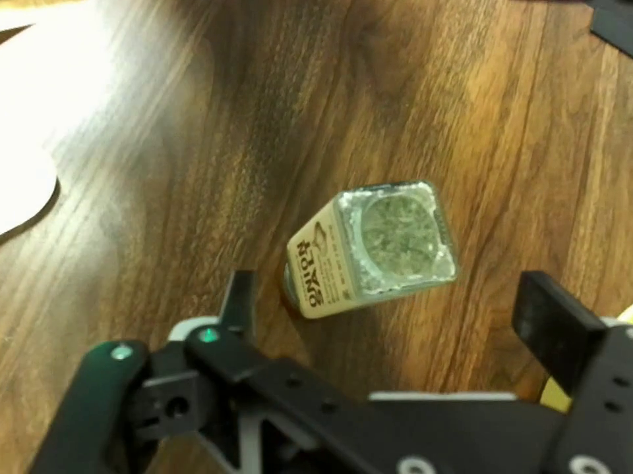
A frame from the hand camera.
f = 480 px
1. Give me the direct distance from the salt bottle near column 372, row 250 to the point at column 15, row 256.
18 cm.
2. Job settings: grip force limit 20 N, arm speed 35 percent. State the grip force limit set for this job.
20 N
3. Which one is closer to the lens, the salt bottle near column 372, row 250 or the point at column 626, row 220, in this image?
The salt bottle near column 372, row 250.
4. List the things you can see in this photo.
A salt container with a printed label, a wooden surface, black gripper parts, a white rounded object at the left, and partial yellow and dark objects at the edges.
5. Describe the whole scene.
A small square-sided container sits on a brown wood-grain surface, with its clear end facing the camera. Black gripper parts reach in from the bottom of the view. A bright white object is partly visible at the left, and bits of other objects show at the edges.
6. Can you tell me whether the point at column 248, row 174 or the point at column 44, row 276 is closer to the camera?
The point at column 44, row 276.
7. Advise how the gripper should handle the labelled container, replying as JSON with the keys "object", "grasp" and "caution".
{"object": "onion salt container", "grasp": "close the jaws on two opposite flat sides of the body", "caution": "grip firmly but gently, since the clear part may be glass or hard plastic and could slip"}
